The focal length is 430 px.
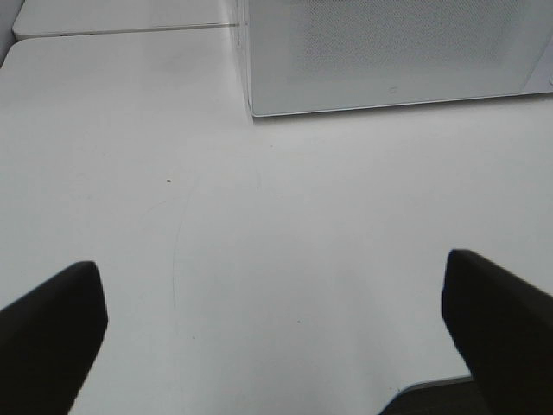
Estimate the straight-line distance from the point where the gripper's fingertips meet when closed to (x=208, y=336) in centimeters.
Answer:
26.2

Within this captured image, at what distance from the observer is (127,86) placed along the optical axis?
591 mm

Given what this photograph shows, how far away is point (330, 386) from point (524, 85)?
0.45 metres

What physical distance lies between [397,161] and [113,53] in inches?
17.55

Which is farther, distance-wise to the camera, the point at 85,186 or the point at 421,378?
the point at 85,186

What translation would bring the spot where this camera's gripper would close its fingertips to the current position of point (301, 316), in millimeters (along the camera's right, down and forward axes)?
(24, 80, 250)

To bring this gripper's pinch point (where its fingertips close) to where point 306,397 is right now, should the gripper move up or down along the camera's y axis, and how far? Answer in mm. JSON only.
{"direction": "down", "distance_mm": 128}

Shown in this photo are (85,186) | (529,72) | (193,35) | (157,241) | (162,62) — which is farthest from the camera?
(193,35)

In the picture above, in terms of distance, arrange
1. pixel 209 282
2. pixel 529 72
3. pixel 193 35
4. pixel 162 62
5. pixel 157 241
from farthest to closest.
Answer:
pixel 193 35 > pixel 162 62 > pixel 529 72 > pixel 157 241 > pixel 209 282

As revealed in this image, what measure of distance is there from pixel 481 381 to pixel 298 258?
1.005 feet

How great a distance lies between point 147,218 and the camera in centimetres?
44.1

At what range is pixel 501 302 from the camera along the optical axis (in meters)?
0.10

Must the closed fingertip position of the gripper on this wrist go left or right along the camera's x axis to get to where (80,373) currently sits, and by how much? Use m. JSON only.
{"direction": "left", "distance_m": 0.049}

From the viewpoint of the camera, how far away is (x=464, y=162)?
1.622 ft

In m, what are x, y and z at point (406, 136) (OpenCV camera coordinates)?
(0.161, -0.064, 0.524)

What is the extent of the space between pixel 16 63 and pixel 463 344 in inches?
27.72

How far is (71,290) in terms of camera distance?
10.3 cm

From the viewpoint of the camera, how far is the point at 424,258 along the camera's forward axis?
1.346 ft

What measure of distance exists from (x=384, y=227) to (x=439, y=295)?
0.08 metres

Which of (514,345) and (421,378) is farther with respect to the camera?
(421,378)

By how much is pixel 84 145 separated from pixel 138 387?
299 mm

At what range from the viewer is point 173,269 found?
40.2 cm

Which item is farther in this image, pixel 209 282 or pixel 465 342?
pixel 209 282

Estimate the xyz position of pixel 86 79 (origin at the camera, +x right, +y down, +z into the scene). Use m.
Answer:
(-0.263, -0.153, 0.602)

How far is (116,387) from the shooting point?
334mm

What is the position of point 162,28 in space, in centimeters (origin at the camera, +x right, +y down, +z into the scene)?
(-18.2, -25.8, 69.3)

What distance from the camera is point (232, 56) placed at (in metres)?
0.64
